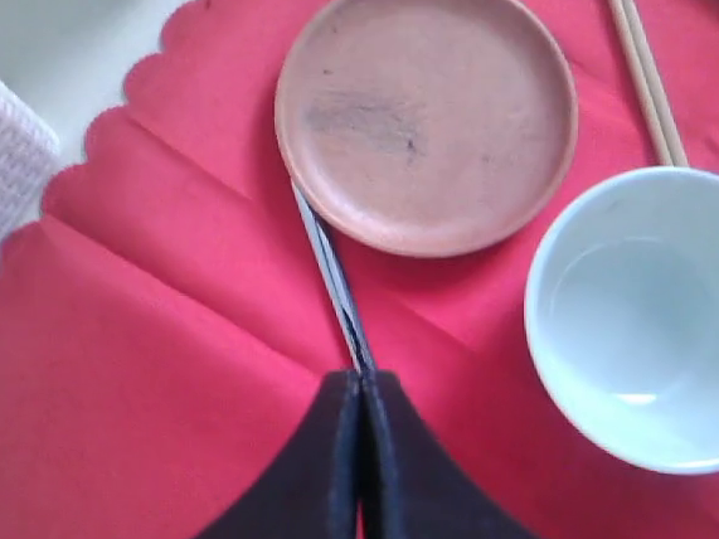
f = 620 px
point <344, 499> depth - 7.6 cm
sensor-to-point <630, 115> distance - 32.5 cm
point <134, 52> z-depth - 32.0 cm
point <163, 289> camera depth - 30.1 cm
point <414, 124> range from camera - 31.1 cm
